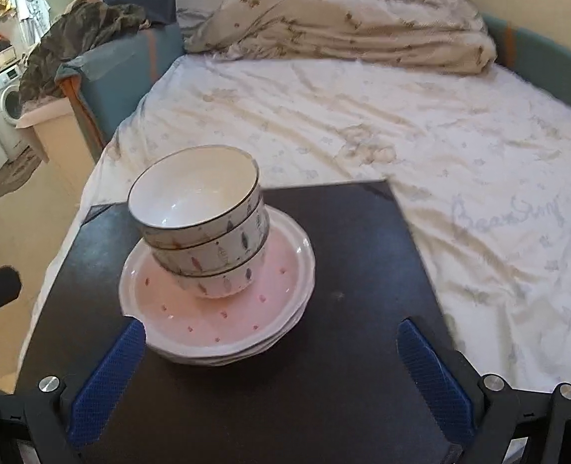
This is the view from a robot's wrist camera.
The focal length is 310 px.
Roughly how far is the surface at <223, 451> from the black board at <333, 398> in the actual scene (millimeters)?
105 mm.
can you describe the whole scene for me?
a stack of light bowls sits on pink plates, which rest on a flat dark board or tray. the board lies on a rumpled white sheet, with bunched-up fabric towards the back. two blue gripper fingers reach in from the bottom of the view.
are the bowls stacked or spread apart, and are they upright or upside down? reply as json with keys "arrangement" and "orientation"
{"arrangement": "stacked", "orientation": "upright"}
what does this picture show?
it shows stacked bowls on pink plates on a dark flat surface over a white sheet, with a gripper's blue fingers in front.
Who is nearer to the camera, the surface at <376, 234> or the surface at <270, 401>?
The surface at <270, 401>.
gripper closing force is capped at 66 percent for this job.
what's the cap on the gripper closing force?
the closing force is capped at 66 percent.
